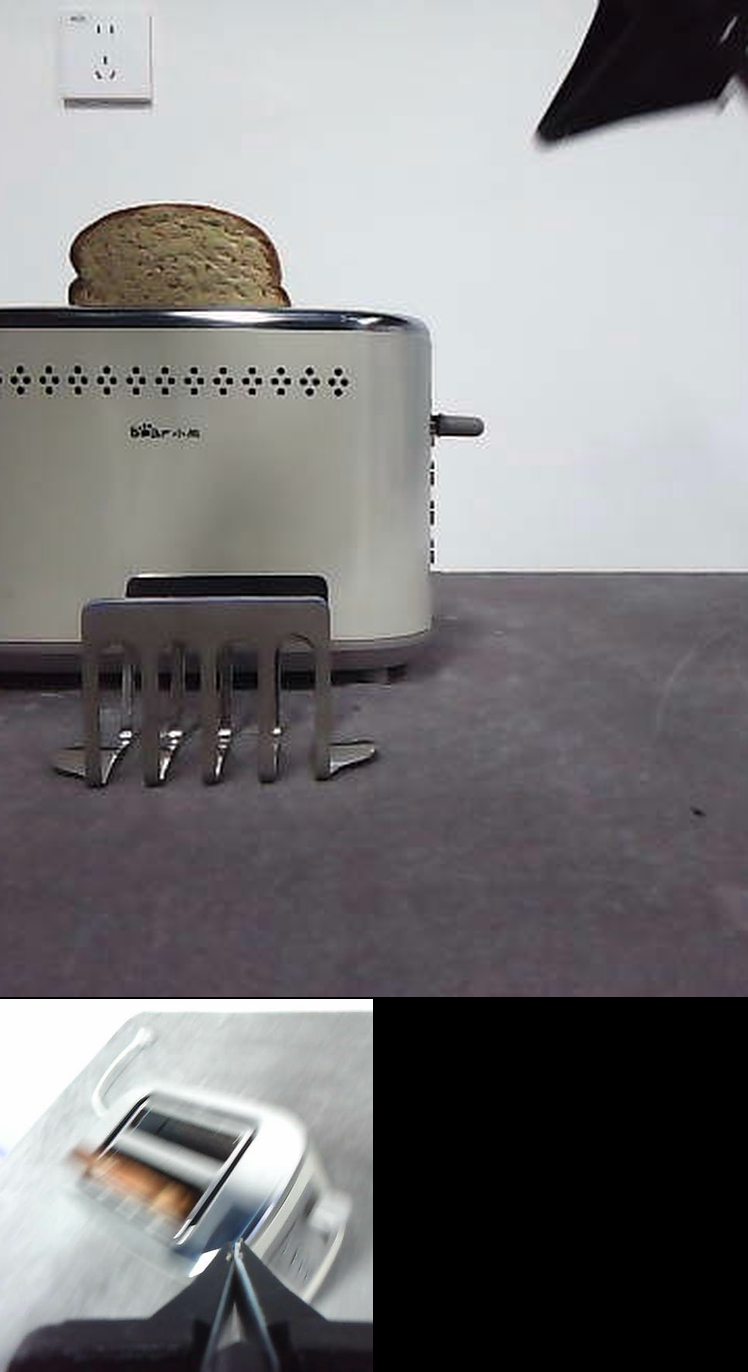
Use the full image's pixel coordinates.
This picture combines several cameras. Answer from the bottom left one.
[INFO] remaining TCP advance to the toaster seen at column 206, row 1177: 153 mm
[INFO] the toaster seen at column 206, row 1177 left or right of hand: left
